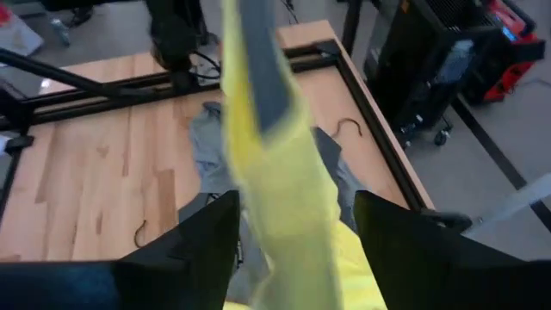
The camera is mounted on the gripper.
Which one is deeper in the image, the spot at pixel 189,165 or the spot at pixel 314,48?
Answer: The spot at pixel 314,48.
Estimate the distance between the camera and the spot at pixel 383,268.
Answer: 8.4cm.
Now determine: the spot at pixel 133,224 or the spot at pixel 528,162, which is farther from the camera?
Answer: The spot at pixel 528,162.
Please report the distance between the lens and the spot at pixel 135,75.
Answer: 68.5cm.
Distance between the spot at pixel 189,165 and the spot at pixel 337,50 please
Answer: 44.4cm.
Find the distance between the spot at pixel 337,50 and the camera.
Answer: 68.2cm.
